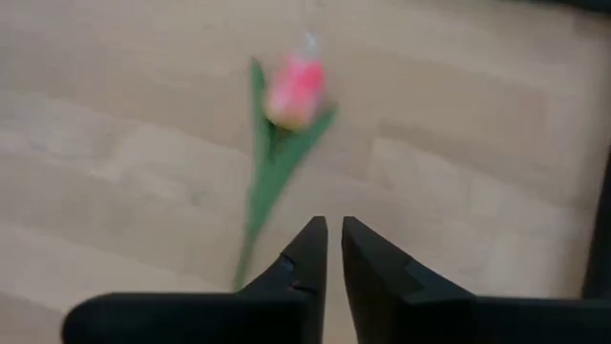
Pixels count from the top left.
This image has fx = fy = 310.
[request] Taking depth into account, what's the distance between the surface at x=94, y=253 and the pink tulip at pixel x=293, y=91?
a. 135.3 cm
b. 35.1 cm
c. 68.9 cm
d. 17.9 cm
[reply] d
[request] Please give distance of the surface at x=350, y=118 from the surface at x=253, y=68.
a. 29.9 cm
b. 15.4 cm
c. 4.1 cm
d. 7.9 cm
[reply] d
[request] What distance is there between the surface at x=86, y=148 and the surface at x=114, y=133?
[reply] 2.3 cm
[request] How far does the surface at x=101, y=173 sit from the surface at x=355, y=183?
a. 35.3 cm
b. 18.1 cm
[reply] b
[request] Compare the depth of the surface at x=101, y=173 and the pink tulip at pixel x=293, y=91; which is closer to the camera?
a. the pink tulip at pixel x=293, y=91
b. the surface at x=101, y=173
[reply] a
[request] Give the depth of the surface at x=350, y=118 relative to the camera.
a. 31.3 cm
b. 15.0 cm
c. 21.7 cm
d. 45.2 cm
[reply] c
